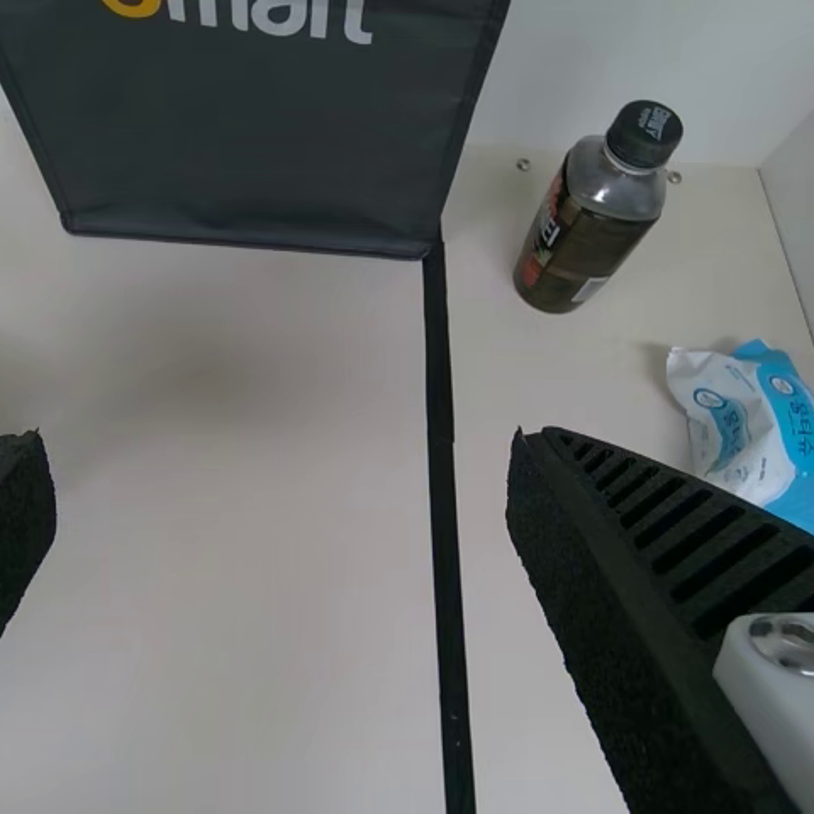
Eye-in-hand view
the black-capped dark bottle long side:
0.165 metres
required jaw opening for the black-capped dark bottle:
0.069 metres
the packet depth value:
0.423 metres
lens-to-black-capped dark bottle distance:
0.418 metres
